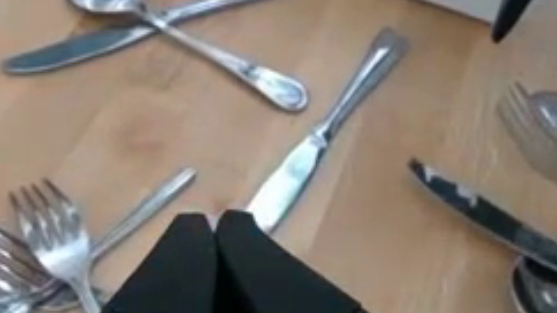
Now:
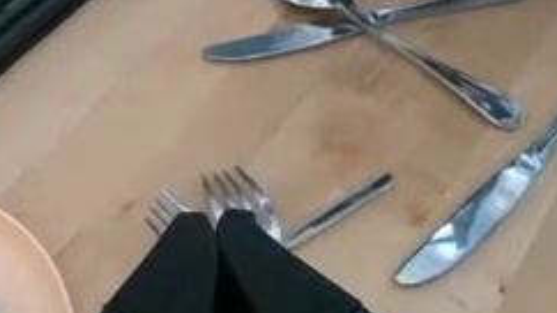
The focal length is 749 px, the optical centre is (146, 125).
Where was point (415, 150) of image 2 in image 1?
[214, 142]
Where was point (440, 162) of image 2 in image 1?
[237, 150]
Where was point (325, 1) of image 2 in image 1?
[119, 4]
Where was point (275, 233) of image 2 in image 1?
[86, 240]
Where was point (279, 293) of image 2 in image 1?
on the gripper
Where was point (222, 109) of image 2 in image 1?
[25, 122]
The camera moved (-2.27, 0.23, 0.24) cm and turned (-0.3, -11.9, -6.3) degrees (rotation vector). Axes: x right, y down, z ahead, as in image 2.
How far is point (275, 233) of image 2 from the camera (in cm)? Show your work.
Same point in image 1: (86, 240)
Lens distortion: small
Corrected for the turn = (86, 240) rotated by (0.3, 11.9, 6.3) degrees = (230, 238)
Disparity in x = 230 - 275 = -45 px
Pixels from centre = 230 - 146 = 84 px
Depth = (focal length * move right - pixels from centre * move ahead) / disparity = (749 * (-2.27) - 84 * 0.24) / (-45) = (-1700.23 - 20.16) / (-45) = -1720.39 / (-45) = 38.2 cm
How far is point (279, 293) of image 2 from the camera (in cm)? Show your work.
Same point in image 1: it moves with the camera, so can't triangulate
Estimated depth ≈ 7.9 cm
